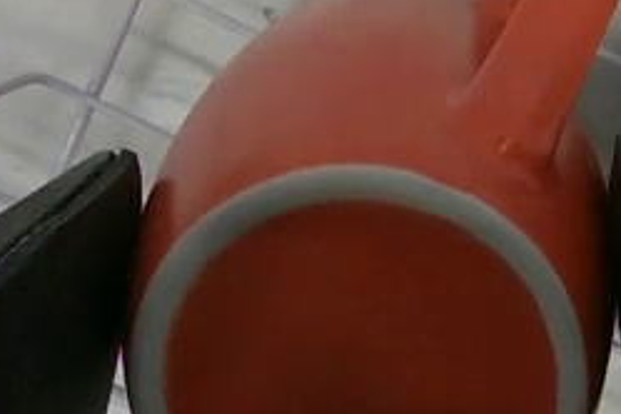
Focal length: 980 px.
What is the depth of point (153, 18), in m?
0.24
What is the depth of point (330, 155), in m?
0.11
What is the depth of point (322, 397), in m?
0.12
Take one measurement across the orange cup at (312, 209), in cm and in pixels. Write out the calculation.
Physical span ≈ 5.9 cm
Opposite edges: (152, 195), (599, 235)
Apparent span = sqrt((599 - 152)^2 + (235 - 195)^2) = 449 px
